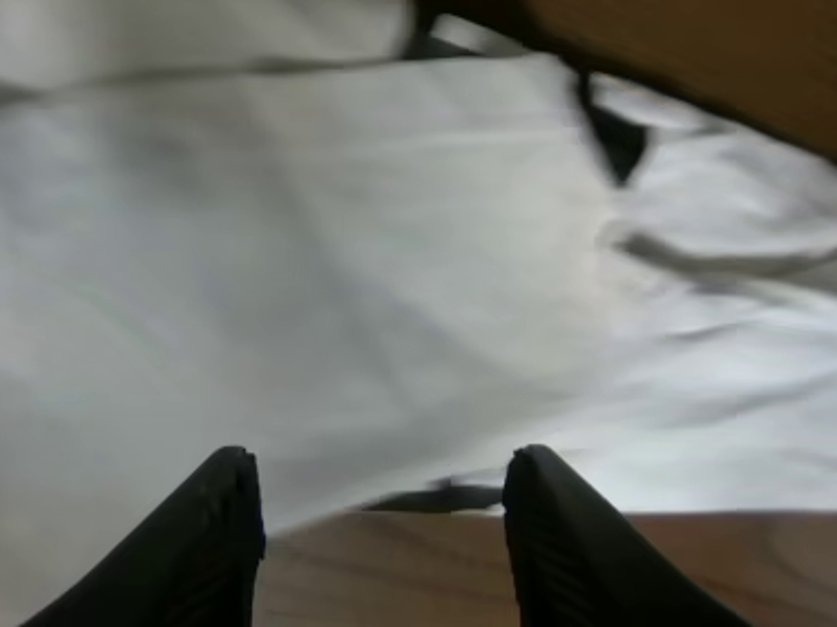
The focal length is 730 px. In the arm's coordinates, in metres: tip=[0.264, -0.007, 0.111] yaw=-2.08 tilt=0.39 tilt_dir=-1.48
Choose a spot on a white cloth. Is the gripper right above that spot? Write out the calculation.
White cloth: at (152, 233)
Where the gripper would land: (246, 245)
Offset right in the image ≈ -0.025 m
Offset up in the image ≈ 0.006 m
Image right, in the arm's axes = (cos(yaw), sin(yaw)) = (cos(-2.08), sin(-2.08)) = (-0.487, -0.873)
Image up, in the arm's axes = (-sin(yaw), cos(yaw)) = (0.873, -0.487)
Move = offset right · image right + offset up · image up = -0.025 · (-0.487, -0.873) + 0.006 · (0.873, -0.487) = (0.017, 0.019) m
Goal = tip + move = (0.264, -0.007) + (0.017, 0.019) = (0.281, 0.012) m
Length of the move = √(0.017² + 0.019²) = 0.025 m
Lined up (within 0.02 m)? 0.025 ≥ 0.02, so no
